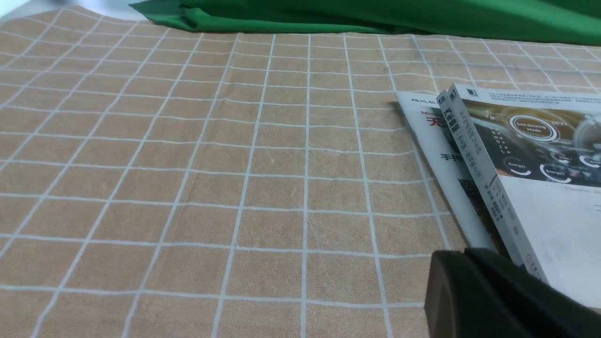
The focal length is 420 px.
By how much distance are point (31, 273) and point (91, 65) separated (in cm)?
37.4

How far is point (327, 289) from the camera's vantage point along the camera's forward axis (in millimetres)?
301

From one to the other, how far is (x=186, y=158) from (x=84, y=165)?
0.316 feet

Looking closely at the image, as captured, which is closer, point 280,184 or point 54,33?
point 280,184

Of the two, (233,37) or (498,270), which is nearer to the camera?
(498,270)

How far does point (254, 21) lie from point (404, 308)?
55.5cm

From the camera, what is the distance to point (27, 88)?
0.534 meters

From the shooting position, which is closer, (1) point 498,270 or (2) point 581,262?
(1) point 498,270

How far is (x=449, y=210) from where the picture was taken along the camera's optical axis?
369 millimetres

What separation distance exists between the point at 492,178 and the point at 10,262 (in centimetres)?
37.9

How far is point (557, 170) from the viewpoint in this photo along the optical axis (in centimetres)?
34.7

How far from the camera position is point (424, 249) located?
1.090 feet

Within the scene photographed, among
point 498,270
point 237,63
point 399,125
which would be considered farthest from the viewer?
point 237,63

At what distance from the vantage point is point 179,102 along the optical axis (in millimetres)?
516

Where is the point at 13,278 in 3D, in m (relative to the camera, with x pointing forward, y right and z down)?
(0.307, -0.209, 0.075)

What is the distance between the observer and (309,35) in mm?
688

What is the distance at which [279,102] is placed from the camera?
516 millimetres

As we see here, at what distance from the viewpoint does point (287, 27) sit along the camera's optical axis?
0.697 meters

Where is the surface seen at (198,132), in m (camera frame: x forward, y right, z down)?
(0.461, -0.113, -0.045)

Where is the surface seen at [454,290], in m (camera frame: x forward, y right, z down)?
(0.096, 0.034, 0.026)

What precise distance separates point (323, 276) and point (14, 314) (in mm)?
210

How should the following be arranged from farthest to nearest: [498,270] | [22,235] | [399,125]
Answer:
[399,125] → [22,235] → [498,270]

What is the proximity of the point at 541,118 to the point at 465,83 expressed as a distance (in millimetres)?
168
